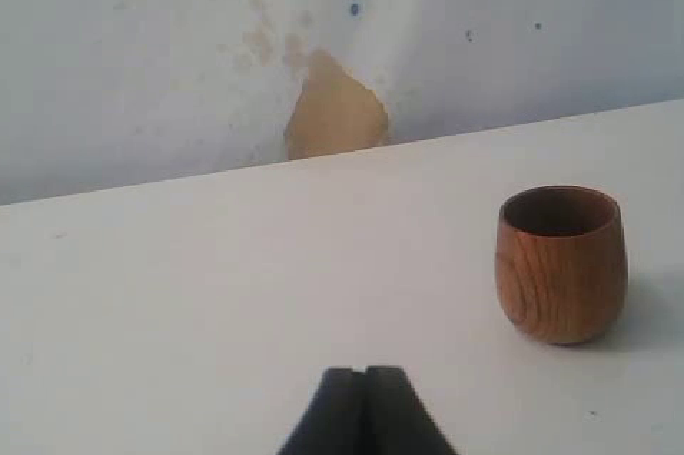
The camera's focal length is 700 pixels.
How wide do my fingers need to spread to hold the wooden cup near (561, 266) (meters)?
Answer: 0.072
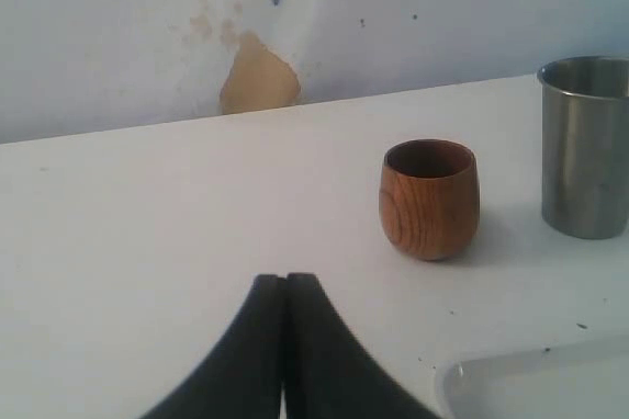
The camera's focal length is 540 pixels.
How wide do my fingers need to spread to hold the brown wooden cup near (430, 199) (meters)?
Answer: 0.071
